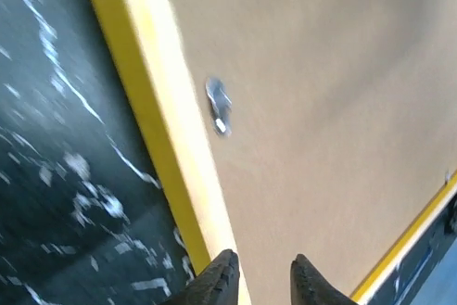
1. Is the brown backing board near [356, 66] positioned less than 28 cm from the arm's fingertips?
yes
